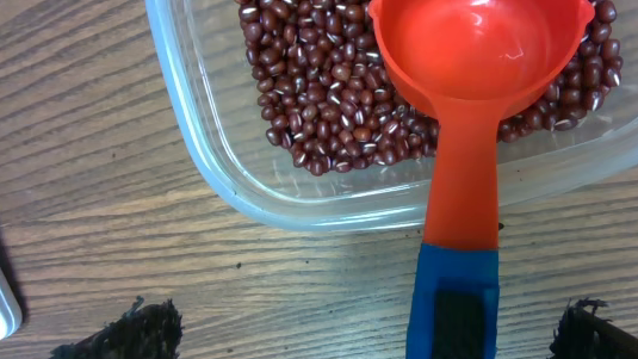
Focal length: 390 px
Operator: what correction lines the end effector up with the bright orange-red plastic scoop @ x=478, y=30? horizontal and vertical
Robot: 3.8 cm to the right, 6.4 cm up.
Operator: Could you estimate how far the bright orange-red plastic scoop @ x=478, y=30 is from the camera?
Robot: 13.8 cm.
